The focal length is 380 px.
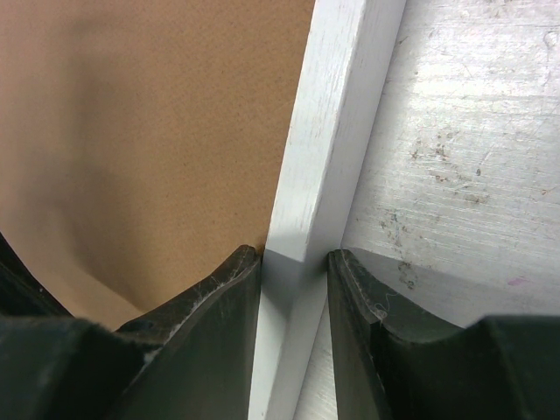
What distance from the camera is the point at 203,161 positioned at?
172 millimetres

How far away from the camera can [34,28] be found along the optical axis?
25.7 cm

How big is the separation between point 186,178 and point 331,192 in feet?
0.262

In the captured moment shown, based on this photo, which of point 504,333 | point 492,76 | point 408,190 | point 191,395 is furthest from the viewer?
point 408,190

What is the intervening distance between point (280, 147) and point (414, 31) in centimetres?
6.0

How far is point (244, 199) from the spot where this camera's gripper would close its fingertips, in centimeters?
3.2

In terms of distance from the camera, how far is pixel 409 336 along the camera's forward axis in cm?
5.9

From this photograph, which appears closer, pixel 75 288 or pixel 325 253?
pixel 325 253

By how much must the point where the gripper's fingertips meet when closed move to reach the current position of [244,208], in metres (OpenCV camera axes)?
(-0.020, -0.019, 0.011)

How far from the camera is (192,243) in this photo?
184 mm

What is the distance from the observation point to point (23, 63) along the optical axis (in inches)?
10.76

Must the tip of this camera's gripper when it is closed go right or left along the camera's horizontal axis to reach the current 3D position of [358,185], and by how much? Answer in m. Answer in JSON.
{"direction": "right", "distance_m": 0.024}

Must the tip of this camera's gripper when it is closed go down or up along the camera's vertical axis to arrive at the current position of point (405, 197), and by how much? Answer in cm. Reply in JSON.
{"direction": "up", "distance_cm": 2.2}

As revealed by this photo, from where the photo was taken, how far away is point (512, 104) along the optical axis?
0.106m

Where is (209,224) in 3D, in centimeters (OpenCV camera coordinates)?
(-3.2, 0.7, 17.5)

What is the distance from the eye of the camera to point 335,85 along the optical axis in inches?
4.67

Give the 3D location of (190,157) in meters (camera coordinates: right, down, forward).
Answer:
(-0.041, -0.024, 0.177)

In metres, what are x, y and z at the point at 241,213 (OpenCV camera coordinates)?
(-0.016, 0.001, 0.161)

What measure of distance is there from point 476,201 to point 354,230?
0.045 m

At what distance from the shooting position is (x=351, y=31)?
0.113m

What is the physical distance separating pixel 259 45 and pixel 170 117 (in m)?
0.061

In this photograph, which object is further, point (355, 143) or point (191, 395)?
point (355, 143)

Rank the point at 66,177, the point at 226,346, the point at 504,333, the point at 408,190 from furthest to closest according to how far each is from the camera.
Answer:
the point at 66,177
the point at 408,190
the point at 226,346
the point at 504,333

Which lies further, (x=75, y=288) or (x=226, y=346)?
(x=75, y=288)

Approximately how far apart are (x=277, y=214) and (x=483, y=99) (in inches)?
3.01

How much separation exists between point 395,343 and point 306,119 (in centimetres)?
8.8

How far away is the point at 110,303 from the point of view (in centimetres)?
24.2
